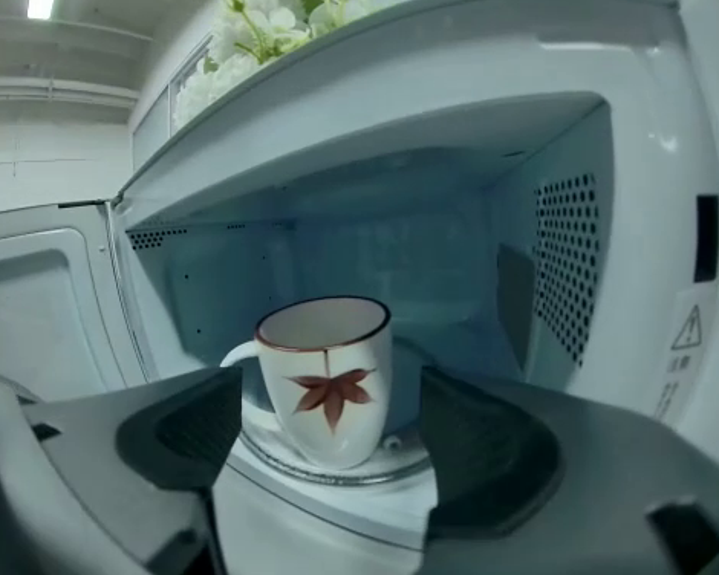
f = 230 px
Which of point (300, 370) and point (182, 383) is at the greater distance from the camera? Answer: point (300, 370)
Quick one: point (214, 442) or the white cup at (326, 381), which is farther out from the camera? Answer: the white cup at (326, 381)
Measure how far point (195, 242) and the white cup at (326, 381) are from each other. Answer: approx. 21.0 cm
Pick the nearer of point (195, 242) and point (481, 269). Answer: point (195, 242)
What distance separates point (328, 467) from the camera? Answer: approx. 12.8 cm
